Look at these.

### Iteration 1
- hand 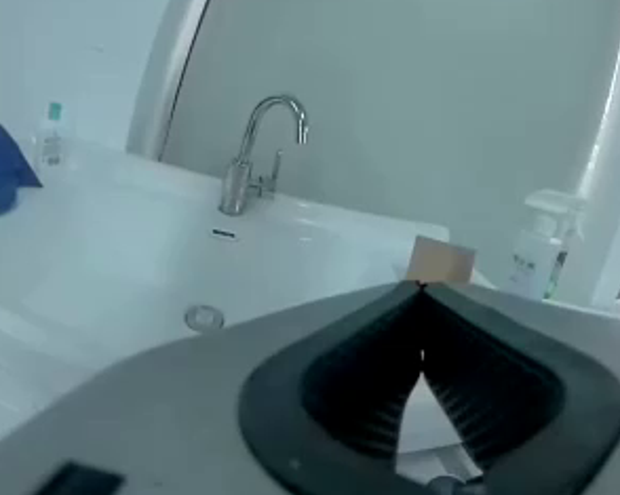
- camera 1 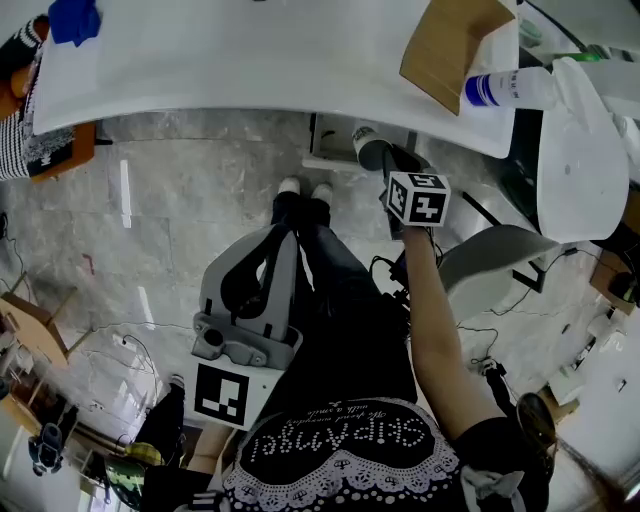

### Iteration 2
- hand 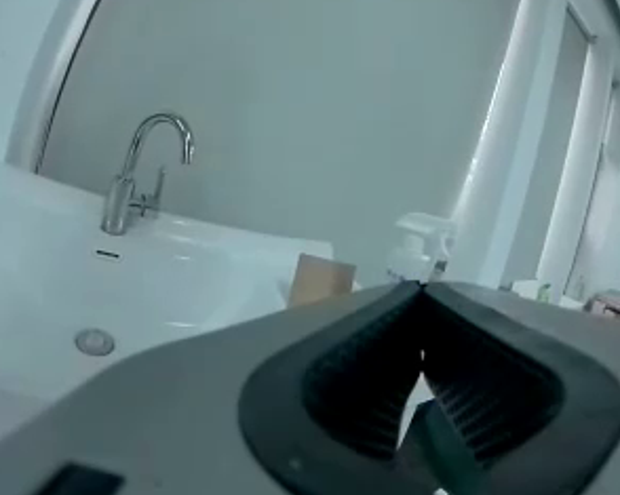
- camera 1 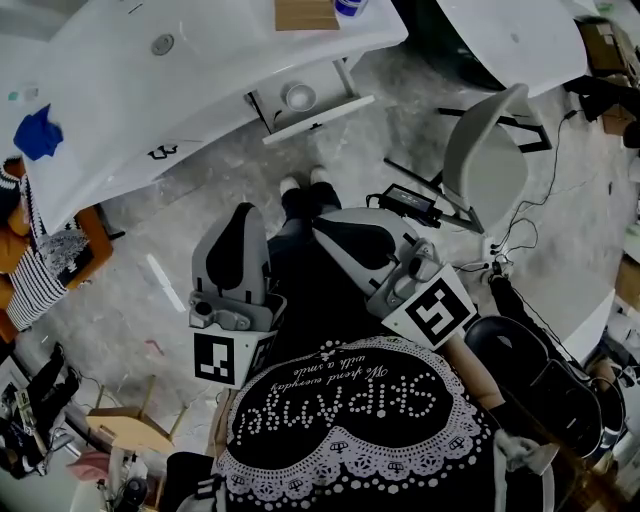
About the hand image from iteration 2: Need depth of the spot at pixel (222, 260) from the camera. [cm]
75.3
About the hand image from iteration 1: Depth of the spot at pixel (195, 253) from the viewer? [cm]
63.3
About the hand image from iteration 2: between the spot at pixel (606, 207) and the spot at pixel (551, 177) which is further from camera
spot at pixel (606, 207)
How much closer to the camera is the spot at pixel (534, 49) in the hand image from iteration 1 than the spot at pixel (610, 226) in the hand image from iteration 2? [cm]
143.0
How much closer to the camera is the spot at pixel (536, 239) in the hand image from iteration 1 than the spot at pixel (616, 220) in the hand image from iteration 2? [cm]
190.7
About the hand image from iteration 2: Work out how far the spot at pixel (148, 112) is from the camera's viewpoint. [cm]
78.4
